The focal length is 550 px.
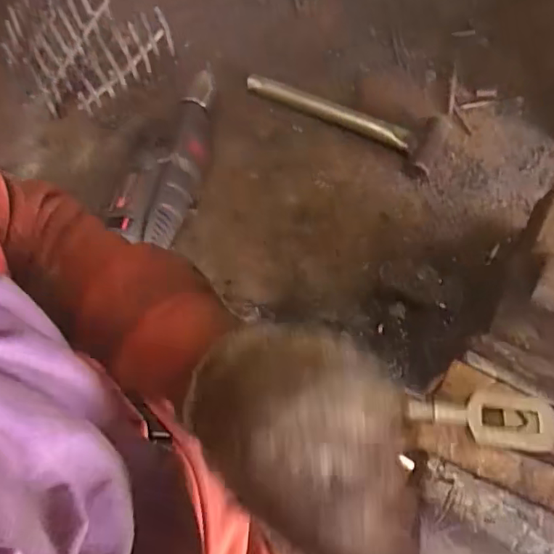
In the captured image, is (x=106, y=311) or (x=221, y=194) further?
(x=221, y=194)

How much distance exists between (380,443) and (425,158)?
434mm

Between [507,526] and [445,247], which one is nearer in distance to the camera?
[507,526]

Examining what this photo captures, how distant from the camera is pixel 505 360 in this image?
1.184 feet

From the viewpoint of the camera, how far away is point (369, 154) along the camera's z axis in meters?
0.638

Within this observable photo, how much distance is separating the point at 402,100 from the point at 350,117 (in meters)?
0.076

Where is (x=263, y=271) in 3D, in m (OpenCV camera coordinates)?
(-0.015, -0.007, 0.602)

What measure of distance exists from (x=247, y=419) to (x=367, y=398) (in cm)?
6.0

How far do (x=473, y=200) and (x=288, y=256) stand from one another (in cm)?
21.8

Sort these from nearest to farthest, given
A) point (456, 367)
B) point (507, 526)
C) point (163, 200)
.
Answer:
point (507, 526), point (456, 367), point (163, 200)

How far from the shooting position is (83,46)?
634mm

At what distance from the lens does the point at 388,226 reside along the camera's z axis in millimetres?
623

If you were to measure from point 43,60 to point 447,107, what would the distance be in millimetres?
474

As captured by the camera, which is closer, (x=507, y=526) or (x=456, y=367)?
(x=507, y=526)

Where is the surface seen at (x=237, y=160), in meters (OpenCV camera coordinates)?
(-0.047, -0.138, 0.641)

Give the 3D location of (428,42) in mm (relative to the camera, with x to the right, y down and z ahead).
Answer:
(195, -303, 700)

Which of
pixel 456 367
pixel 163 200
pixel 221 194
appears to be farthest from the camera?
pixel 221 194

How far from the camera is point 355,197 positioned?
0.633m

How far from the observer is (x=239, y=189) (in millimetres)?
628

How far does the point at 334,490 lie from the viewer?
246 millimetres

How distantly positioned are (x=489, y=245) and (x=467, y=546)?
34.7 centimetres

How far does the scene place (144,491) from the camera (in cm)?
33.8

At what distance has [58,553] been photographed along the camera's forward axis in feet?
0.696
